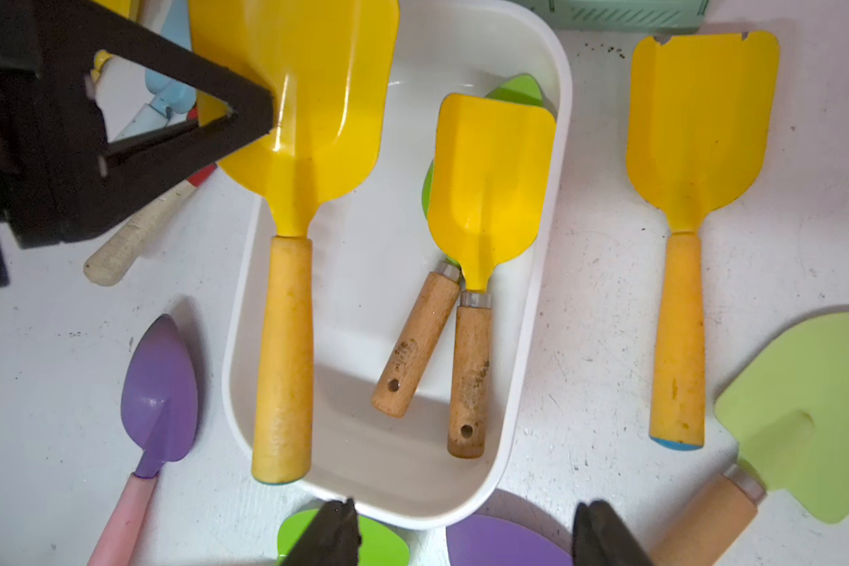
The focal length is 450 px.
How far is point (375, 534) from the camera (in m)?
0.284
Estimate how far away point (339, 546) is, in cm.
8.6
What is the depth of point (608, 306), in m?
0.265
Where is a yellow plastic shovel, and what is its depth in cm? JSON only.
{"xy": [704, 81], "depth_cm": 24.9}
